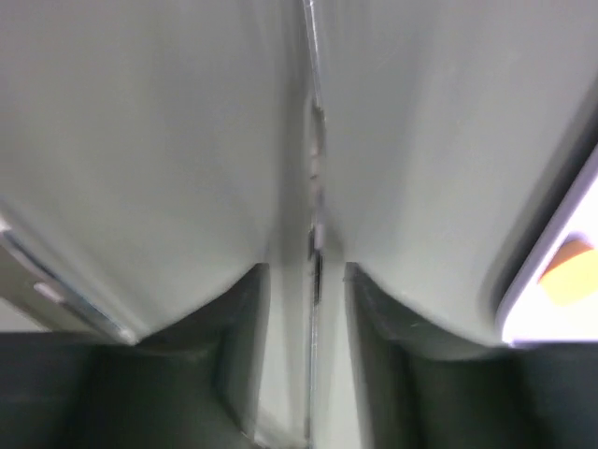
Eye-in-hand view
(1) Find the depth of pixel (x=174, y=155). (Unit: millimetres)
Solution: The depth is 129 mm.
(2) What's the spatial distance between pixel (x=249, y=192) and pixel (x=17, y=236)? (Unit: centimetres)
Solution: About 9.4 cm apart.
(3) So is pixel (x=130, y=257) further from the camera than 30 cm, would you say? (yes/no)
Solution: no
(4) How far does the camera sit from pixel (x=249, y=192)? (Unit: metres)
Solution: Roughly 0.138 m from the viewpoint.
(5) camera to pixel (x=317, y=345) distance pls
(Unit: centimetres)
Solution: About 18.2 cm from the camera.
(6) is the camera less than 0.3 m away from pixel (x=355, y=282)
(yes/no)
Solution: yes
